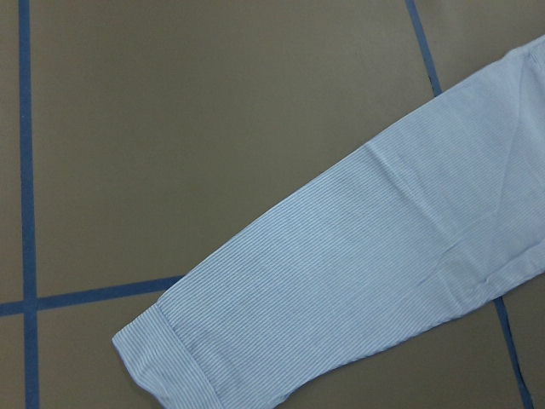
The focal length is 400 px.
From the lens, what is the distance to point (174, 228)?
0.342 m

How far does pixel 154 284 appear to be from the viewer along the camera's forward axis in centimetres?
32.8

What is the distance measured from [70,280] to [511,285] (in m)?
0.386

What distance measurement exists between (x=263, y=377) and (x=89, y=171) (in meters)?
0.228

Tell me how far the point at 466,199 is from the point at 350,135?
128mm

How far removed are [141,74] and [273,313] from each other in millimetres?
252

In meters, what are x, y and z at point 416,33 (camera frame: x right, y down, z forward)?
(0.156, -0.188, 0.430)

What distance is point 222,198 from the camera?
354mm

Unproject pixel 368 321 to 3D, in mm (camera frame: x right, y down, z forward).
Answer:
(82, 99, 340)

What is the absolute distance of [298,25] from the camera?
413mm

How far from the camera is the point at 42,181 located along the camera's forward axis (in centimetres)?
33.7

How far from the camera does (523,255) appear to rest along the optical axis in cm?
37.3

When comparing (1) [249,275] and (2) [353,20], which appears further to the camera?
(2) [353,20]

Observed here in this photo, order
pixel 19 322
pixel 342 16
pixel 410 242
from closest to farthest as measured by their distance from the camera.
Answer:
pixel 19 322 < pixel 410 242 < pixel 342 16

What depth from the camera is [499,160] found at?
39.9 cm

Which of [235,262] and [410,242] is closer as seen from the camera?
[235,262]

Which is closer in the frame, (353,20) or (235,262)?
(235,262)

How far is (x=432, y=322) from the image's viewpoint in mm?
347

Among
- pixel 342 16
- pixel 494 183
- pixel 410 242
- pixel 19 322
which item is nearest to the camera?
pixel 19 322

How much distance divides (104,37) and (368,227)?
309 millimetres

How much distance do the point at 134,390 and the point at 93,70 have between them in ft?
0.932

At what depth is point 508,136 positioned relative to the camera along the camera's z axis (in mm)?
408

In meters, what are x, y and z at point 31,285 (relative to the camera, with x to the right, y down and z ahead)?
(-0.192, 0.063, 0.315)
